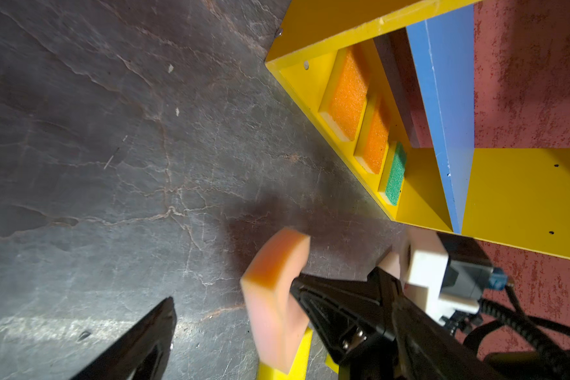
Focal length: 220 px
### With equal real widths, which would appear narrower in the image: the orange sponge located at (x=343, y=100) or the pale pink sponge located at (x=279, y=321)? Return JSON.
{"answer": "the orange sponge"}

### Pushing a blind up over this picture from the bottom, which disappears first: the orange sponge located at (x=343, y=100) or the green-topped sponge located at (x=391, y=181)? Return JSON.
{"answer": "the green-topped sponge"}

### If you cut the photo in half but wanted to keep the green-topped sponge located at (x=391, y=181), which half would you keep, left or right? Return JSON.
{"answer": "right"}

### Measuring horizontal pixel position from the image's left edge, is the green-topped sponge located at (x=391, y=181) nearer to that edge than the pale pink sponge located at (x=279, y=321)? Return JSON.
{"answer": "no"}

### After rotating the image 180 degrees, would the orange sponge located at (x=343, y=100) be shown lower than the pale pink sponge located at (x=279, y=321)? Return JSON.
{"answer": "yes"}

